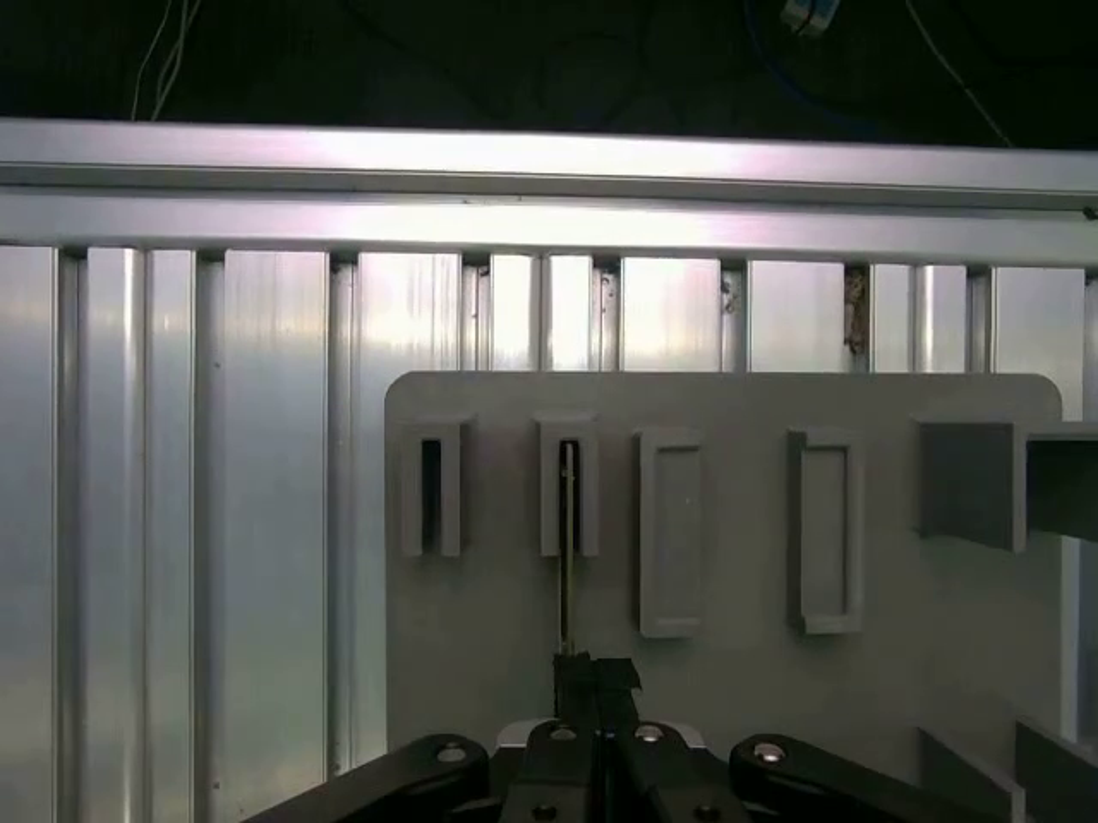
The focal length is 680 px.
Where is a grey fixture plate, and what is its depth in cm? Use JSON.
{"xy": [951, 647], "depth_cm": 20.7}
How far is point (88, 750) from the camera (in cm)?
20.2
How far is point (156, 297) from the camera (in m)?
0.203
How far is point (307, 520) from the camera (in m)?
0.205
